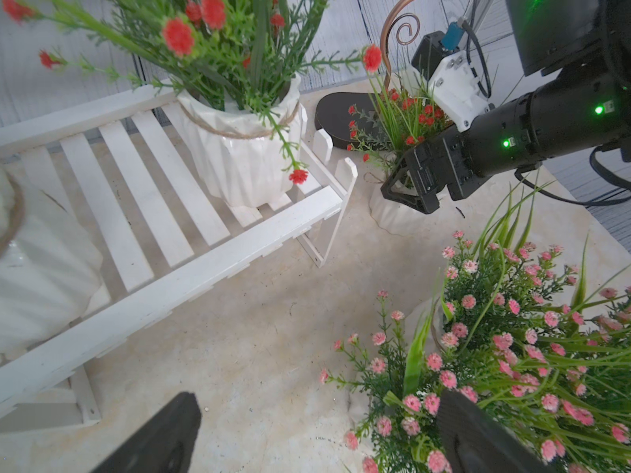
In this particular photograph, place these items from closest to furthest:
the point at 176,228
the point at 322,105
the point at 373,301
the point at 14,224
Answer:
the point at 14,224 < the point at 176,228 < the point at 373,301 < the point at 322,105

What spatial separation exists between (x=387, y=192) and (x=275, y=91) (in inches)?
7.06

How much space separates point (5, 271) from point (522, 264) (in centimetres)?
34.6

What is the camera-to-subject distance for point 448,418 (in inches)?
3.31

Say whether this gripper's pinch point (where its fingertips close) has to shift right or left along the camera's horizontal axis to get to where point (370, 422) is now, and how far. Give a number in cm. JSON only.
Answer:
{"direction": "right", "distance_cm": 4.0}

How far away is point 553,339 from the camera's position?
0.643 feet

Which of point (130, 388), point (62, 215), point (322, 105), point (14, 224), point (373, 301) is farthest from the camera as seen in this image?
point (322, 105)

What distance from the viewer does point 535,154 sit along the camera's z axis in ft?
0.72

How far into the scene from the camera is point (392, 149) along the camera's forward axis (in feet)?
0.98

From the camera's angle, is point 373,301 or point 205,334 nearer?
point 205,334

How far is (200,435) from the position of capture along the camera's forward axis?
252 millimetres

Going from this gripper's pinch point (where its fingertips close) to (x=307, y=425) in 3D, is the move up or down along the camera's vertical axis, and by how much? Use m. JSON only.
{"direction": "down", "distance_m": 0.132}

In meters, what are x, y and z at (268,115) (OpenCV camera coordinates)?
(-0.028, -0.068, 0.164)

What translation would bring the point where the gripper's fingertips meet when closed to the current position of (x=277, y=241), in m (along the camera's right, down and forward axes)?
(-0.029, -0.051, 0.118)

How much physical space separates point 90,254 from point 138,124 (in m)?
0.13

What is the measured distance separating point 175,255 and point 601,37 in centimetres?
30.5

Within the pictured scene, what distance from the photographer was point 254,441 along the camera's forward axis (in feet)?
0.84

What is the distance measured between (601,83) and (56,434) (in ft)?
1.66

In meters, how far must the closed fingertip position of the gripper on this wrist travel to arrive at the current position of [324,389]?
0.22

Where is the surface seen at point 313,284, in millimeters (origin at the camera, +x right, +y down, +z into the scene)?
(-2, 60, 342)

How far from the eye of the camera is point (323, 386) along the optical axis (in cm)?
28.9

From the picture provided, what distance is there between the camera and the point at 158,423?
0.232 ft

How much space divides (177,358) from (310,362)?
14.6 centimetres

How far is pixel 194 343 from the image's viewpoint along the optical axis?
0.29m

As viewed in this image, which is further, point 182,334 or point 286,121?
point 182,334

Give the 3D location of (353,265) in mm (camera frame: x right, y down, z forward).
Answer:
(52, 38, 364)
